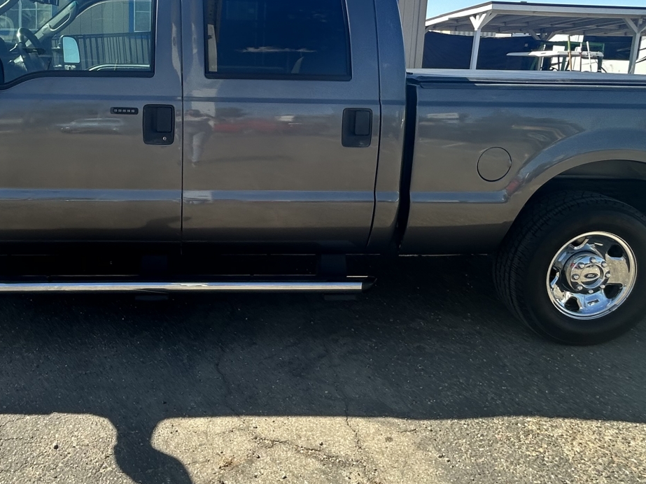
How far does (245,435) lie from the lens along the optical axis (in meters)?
2.66

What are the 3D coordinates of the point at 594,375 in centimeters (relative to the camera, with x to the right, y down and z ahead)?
(136, 65, 349)

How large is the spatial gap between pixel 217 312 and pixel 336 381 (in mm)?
916

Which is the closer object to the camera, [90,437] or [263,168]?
[90,437]

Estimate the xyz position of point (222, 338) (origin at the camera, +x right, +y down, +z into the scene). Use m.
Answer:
(-0.59, 0.53, 3.41)

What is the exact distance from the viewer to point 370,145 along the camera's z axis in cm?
308

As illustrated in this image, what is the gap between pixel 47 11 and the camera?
278 cm

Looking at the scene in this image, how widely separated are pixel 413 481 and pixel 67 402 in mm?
1520

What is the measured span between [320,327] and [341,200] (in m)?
0.88

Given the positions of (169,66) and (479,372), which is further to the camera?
(479,372)

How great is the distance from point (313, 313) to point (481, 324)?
101 cm

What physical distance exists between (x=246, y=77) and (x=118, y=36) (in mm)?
713

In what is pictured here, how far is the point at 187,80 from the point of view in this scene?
2819 millimetres

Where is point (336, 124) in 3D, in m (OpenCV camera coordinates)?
(0.06, -0.61, 3.01)

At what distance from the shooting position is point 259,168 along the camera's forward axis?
301 cm

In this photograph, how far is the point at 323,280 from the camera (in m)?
3.27

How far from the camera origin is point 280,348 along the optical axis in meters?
3.37

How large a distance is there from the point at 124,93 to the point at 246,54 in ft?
2.16

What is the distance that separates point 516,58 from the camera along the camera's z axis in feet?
81.4

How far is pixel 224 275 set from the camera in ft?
10.6

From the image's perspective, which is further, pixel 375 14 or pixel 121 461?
pixel 375 14
